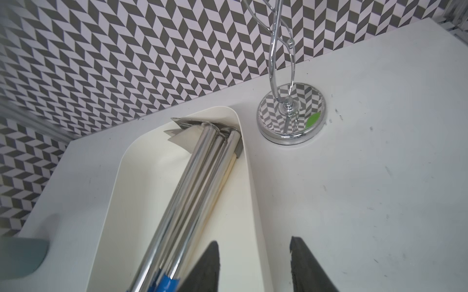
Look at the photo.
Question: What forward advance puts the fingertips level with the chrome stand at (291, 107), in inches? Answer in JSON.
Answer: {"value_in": 11.0}

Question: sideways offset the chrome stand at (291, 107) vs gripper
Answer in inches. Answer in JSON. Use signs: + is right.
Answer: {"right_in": 3.9}

